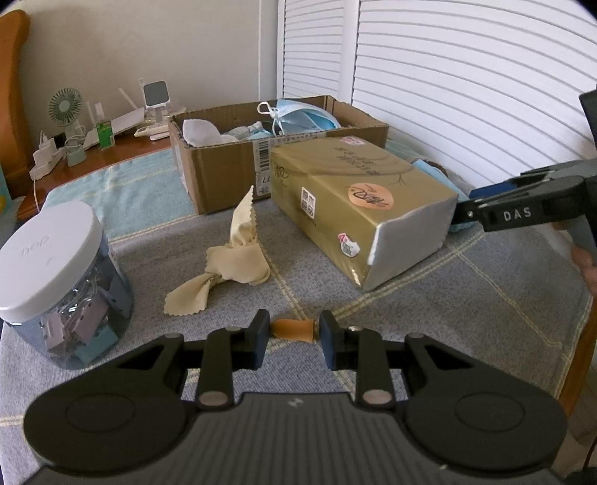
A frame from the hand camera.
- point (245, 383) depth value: 138 millimeters
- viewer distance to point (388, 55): 382 millimeters
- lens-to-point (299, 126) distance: 299 millimeters
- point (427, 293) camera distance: 186 millimeters
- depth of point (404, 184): 181 millimeters
